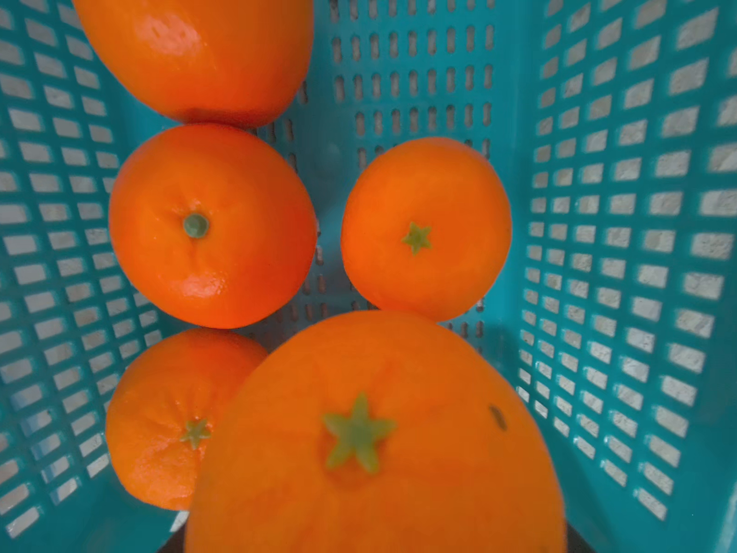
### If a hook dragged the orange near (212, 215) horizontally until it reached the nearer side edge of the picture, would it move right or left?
left

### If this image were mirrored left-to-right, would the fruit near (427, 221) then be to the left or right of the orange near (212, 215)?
left

